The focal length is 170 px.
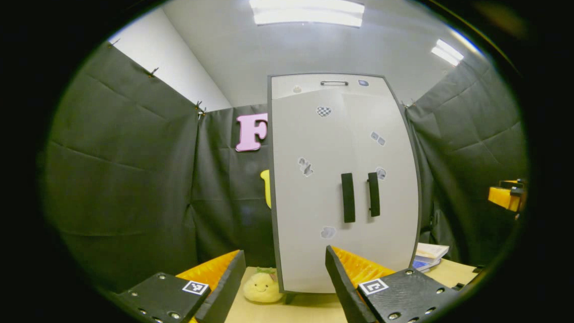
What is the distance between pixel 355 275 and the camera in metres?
0.075

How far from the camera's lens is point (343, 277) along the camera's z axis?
7.6 centimetres

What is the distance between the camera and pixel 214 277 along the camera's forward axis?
0.243 ft

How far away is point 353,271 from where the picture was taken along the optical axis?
82 mm

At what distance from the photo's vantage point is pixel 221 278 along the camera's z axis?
74mm

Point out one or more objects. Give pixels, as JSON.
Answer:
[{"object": "yellow plush toy", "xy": [262, 287]}, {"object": "shoe cabinet", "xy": [342, 182]}]
